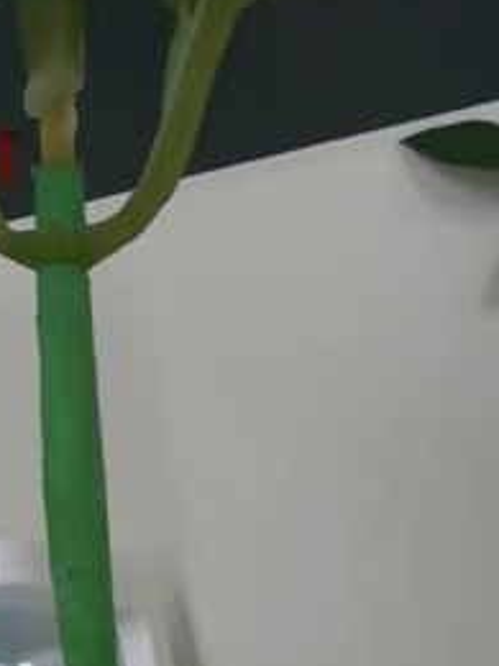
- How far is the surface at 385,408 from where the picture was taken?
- 44 cm
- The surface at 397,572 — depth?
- 41 cm
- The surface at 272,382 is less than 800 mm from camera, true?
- yes
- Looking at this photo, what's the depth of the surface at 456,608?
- 40 cm
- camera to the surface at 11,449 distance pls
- 44 cm
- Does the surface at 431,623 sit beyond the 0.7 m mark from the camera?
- no
